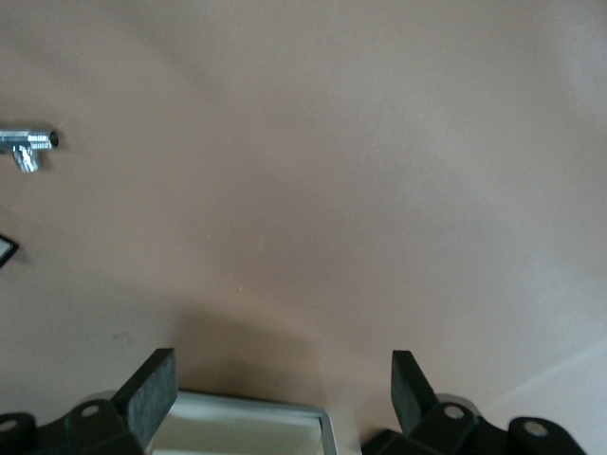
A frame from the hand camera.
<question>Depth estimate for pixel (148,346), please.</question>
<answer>Approximately 49.0 centimetres.</answer>
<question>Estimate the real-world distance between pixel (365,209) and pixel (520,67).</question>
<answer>Approximately 20.0 centimetres.</answer>
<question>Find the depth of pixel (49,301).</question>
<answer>Approximately 43.4 centimetres.</answer>
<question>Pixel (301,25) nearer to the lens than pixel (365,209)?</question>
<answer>Yes.</answer>
